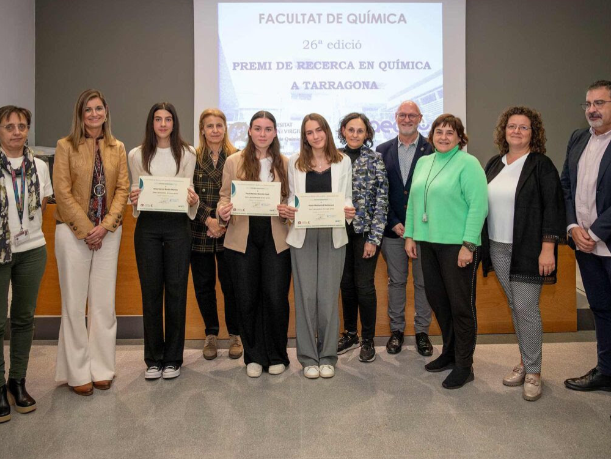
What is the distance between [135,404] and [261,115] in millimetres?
1685

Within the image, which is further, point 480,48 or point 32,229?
point 480,48

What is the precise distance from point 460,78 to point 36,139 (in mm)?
5450

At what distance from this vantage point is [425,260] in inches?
119

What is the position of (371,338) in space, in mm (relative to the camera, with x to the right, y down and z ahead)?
(422, 700, 3403)

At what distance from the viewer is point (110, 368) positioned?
2.98 meters

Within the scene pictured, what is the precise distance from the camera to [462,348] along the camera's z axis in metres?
2.95

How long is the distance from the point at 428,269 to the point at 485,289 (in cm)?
113

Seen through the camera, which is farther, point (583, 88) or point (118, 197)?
point (583, 88)

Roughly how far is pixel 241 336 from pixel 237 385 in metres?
0.29

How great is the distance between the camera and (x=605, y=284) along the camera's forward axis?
2.79 metres

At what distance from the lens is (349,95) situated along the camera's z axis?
21.4 feet

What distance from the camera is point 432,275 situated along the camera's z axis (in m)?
3.00

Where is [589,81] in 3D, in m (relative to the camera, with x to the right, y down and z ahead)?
(3.70, -1.93, 6.89)

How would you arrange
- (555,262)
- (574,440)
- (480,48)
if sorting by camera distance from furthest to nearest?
(480,48), (555,262), (574,440)

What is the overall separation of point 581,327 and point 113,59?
6.04 m

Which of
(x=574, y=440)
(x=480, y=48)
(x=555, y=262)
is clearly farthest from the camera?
(x=480, y=48)

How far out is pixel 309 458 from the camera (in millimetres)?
2205

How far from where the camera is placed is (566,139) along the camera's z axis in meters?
7.01

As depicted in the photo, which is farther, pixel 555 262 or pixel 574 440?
pixel 555 262

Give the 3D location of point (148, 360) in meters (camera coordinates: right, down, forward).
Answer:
(-0.92, 0.77, 3.10)

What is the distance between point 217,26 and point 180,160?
4135 mm

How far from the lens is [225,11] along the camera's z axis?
656cm
